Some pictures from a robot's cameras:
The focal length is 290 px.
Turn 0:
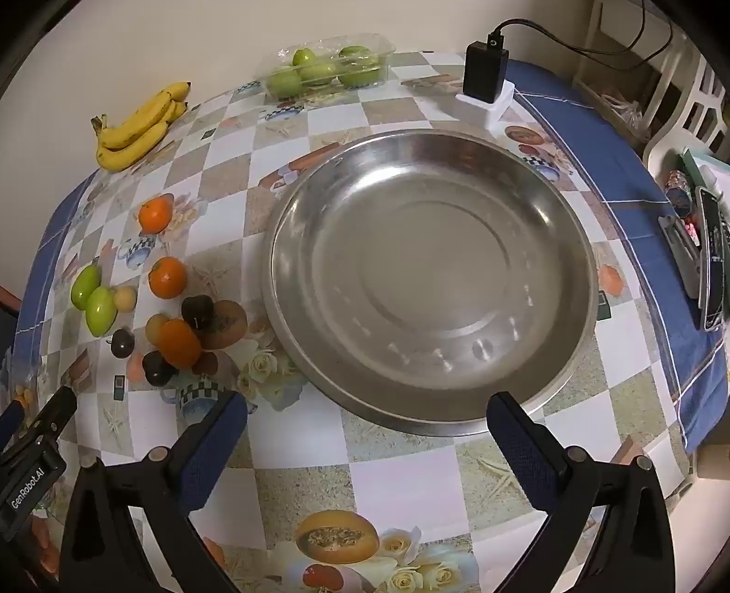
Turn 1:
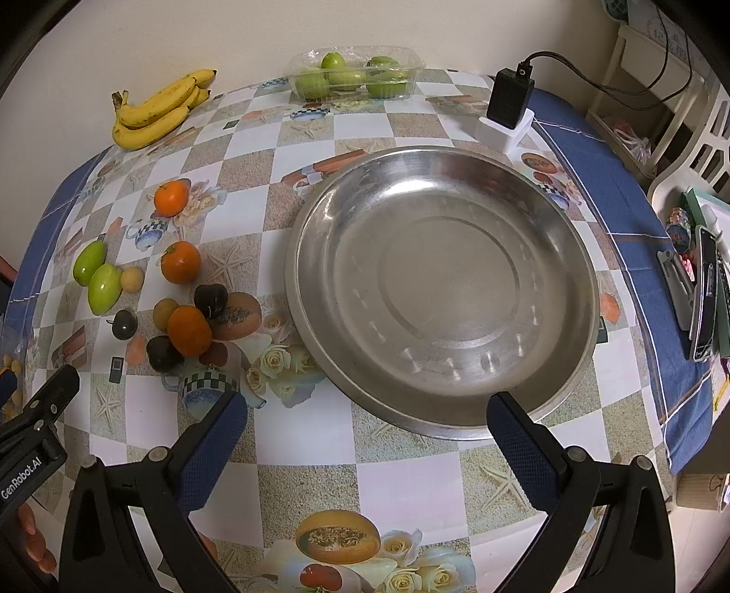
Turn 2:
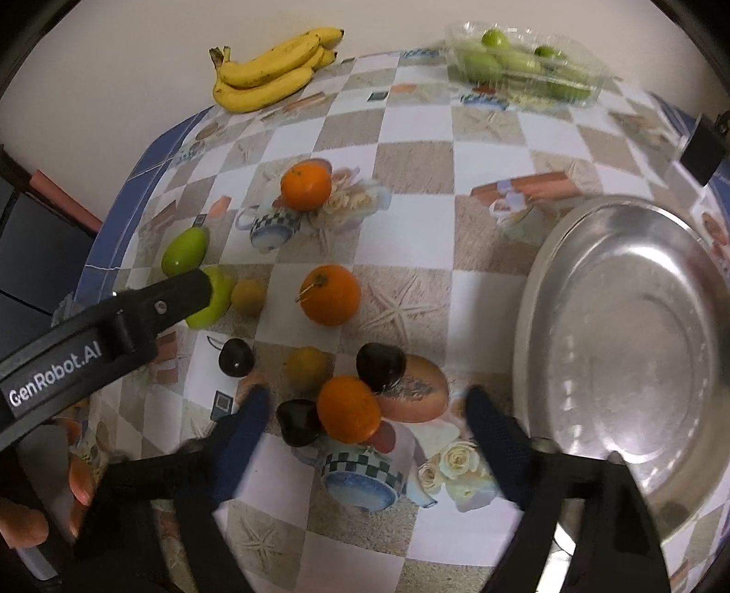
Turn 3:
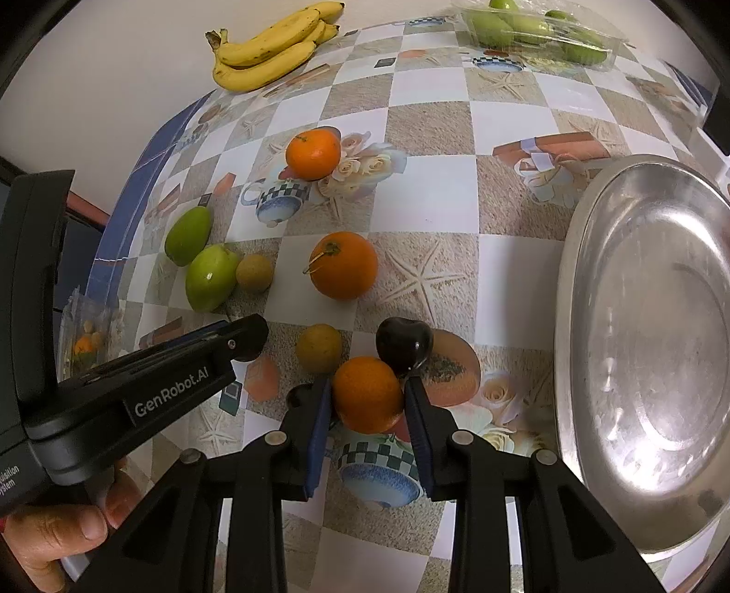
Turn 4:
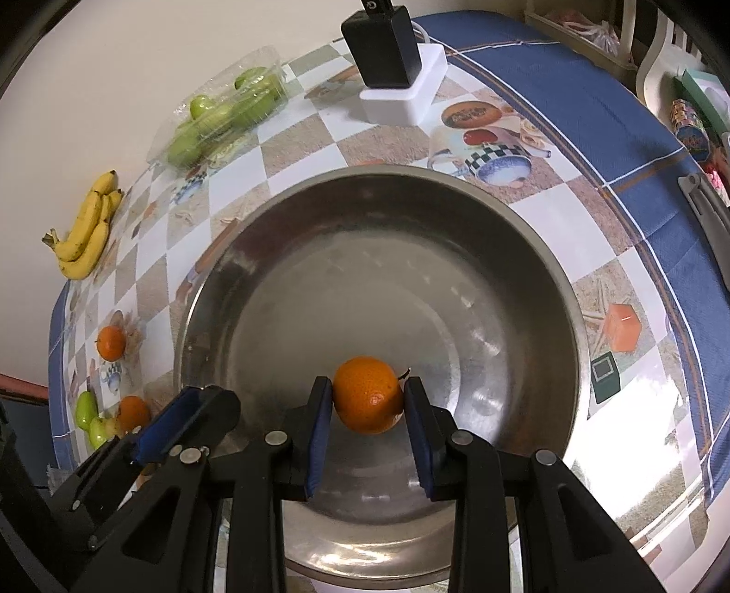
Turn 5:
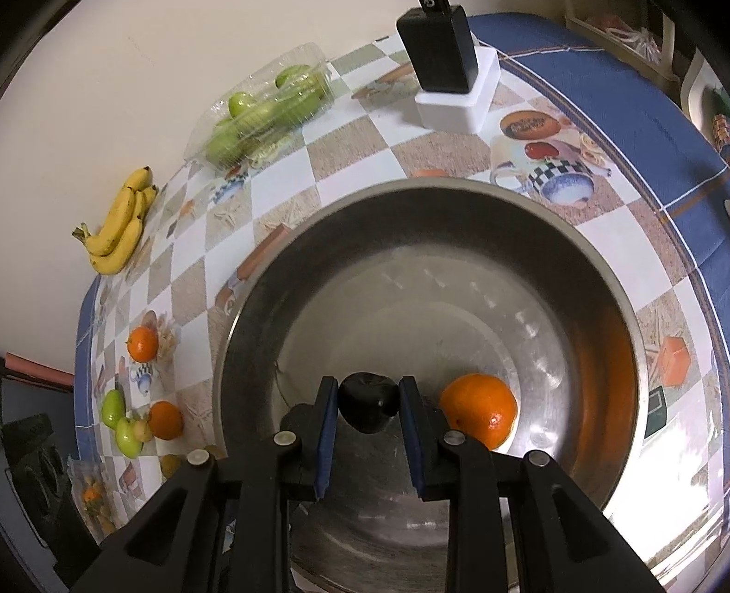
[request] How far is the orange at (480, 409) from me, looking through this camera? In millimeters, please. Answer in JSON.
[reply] {"value_mm": 99}
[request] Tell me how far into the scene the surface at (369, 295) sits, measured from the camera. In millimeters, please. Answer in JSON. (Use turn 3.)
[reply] {"value_mm": 159}
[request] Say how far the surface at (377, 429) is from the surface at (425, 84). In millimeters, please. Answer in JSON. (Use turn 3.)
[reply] {"value_mm": 259}
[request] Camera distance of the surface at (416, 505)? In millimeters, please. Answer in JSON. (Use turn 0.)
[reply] {"value_mm": 135}
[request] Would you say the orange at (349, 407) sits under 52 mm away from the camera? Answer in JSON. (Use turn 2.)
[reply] {"value": false}
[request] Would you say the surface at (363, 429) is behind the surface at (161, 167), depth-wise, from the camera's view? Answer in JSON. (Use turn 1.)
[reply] {"value": false}
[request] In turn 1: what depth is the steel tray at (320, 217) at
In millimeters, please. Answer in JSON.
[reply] {"value_mm": 201}
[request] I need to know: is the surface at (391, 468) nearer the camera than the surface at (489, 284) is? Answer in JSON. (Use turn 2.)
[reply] {"value": true}
